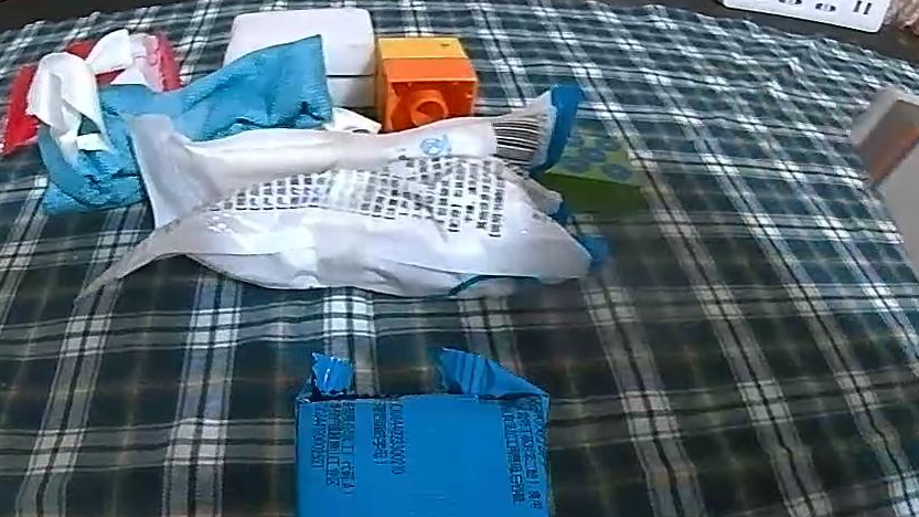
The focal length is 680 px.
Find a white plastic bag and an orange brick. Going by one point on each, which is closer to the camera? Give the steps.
White plastic bag: at (362, 212), depth ≈ 16.4 cm
Orange brick: at (423, 85), depth ≈ 22.3 cm
Depths: 16.4 < 22.3
Closer to the camera: white plastic bag
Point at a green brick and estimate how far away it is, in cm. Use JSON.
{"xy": [594, 168], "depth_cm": 22.0}
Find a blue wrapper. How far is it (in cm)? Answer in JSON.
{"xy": [230, 113], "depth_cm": 19.6}
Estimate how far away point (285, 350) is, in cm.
17.7
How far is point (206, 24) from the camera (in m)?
0.314
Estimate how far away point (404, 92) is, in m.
0.225
